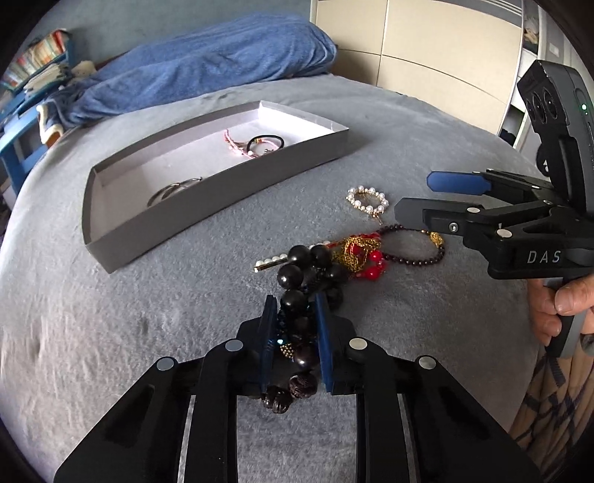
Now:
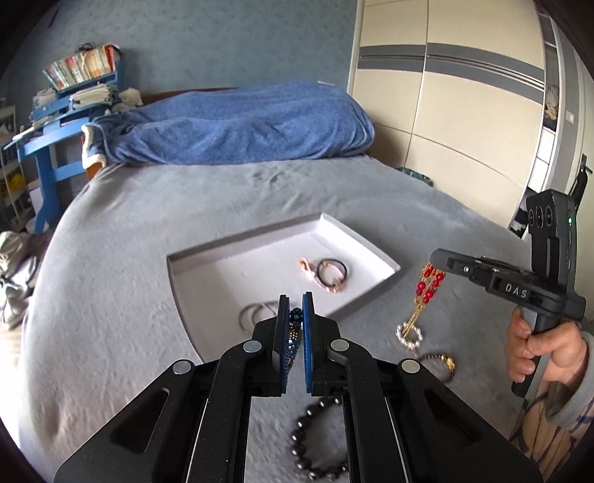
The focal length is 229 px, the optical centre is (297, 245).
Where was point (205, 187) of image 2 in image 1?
[152, 117]
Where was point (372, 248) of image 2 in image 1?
[315, 118]
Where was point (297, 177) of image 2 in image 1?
[248, 92]
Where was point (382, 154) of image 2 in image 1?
[349, 75]
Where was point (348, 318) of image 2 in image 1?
[279, 184]
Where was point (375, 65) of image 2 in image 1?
out of view
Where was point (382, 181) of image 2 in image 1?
[345, 89]
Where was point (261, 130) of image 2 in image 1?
[214, 62]
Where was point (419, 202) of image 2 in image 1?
[386, 102]
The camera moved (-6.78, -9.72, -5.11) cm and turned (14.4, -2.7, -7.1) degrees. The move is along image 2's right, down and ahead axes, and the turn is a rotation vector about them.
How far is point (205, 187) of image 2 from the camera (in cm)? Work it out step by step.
Match in image 1: (152, 117)
Lens distortion: too large to triangulate
Depth ≈ 58.3 cm
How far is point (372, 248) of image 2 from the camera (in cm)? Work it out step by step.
Match in image 1: (315, 118)
Lens distortion: too large to triangulate
Depth ≈ 35.9 cm
